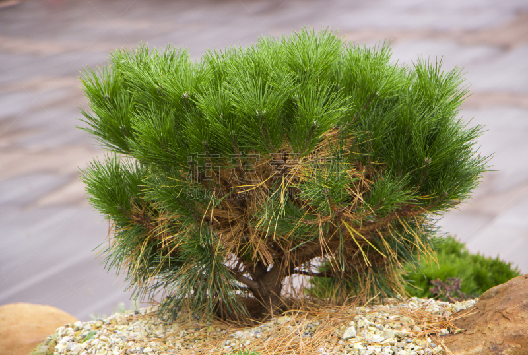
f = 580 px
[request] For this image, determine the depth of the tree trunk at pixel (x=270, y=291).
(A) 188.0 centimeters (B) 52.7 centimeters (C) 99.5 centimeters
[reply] C
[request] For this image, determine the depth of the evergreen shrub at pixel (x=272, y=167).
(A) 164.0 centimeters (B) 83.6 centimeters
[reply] B
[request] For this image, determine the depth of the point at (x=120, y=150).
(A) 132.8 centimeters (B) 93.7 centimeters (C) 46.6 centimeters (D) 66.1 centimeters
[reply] B
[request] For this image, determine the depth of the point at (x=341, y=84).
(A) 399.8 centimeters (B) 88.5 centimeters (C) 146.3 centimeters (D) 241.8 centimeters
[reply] B
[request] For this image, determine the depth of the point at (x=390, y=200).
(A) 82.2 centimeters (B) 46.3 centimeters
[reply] A
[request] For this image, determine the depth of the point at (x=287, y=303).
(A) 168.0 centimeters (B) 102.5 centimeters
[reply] B
